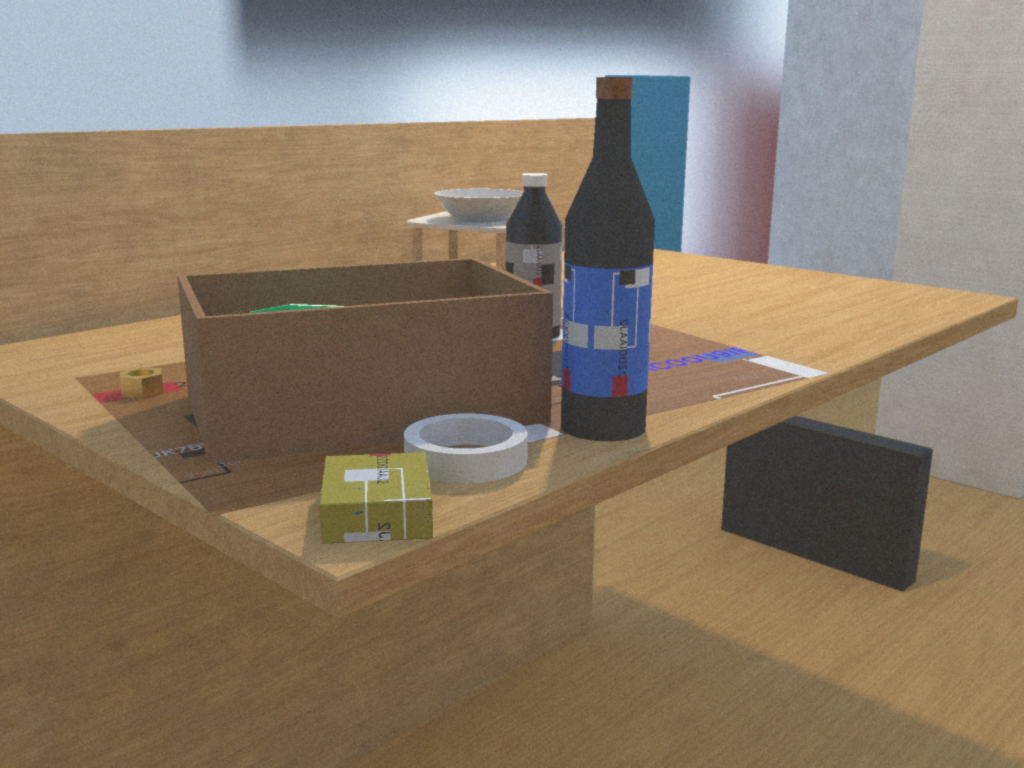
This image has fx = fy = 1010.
Give me the depth of the bottle located at (607, 283). I need it in cm.

83.6

From the camera, how far is the bowl located at (479, 206) in cm?

143.6

Depth comparison between pixel (713, 547) and the box located at (376, 498): which is farther?

pixel (713, 547)

How far is the box located at (376, 498) away from the bowl located at (479, 206) in cm?

82.6

Who is nearer to the camera, pixel (58, 433) or pixel (1007, 393)?

pixel (58, 433)

Please compare pixel (604, 310) and pixel (382, 580) and say which is nearer to the camera.

pixel (382, 580)

Can you tell if pixel (655, 360) is more than 60 cm away from the camera? True or false?

True.

